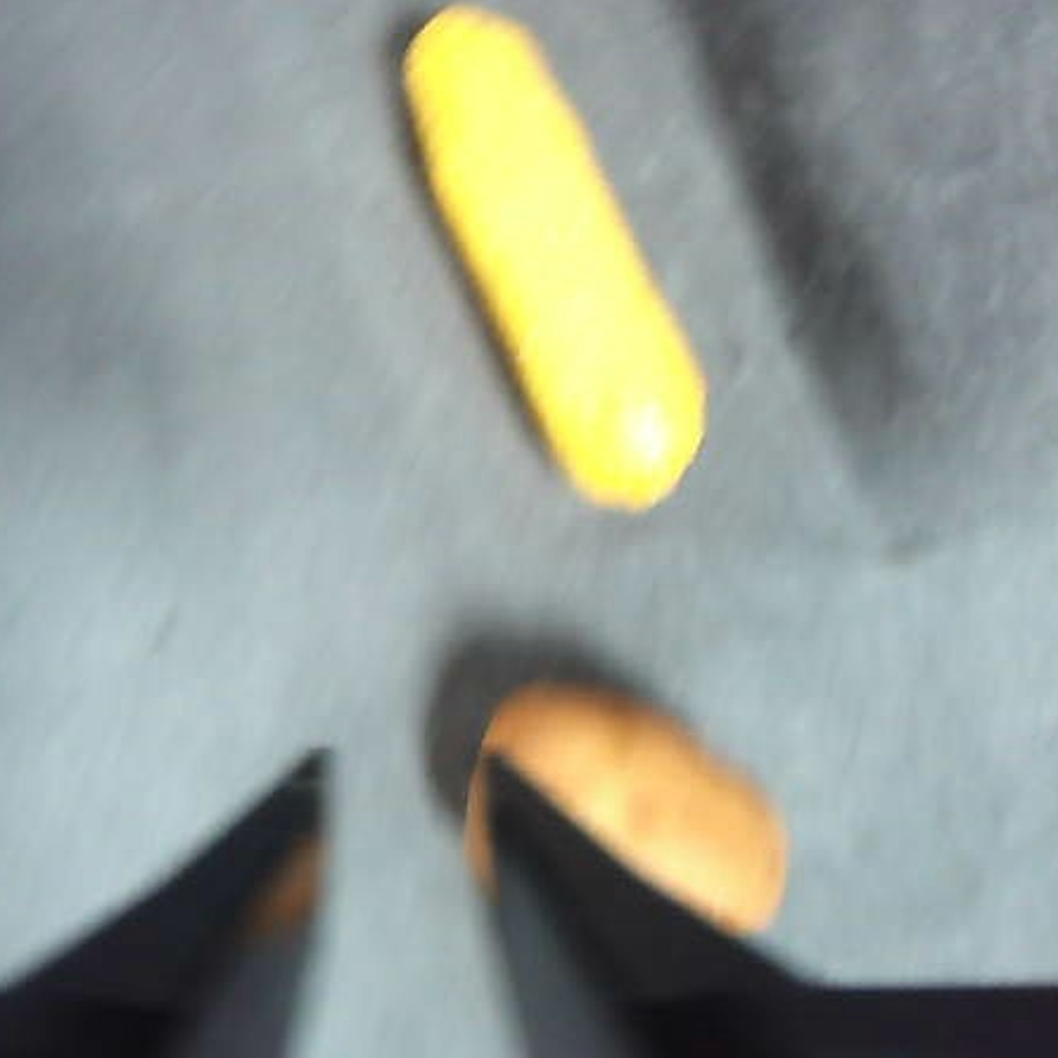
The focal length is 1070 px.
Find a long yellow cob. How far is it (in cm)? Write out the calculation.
Location: (601, 352)
Edges: (480, 289), (623, 221)
Apparent size = sqrt((623 - 480)**2 + (289 - 221)**2) = 158 px
Actual size ~ 4.2 cm
Depth = focal length * actual size / apparent size = 1070 * 4.2 / 158 = 28.4 cm
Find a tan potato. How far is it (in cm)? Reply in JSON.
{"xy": [627, 772], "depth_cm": 25.4}
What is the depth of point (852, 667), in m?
0.343
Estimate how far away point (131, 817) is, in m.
0.264
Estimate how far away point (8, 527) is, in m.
0.258
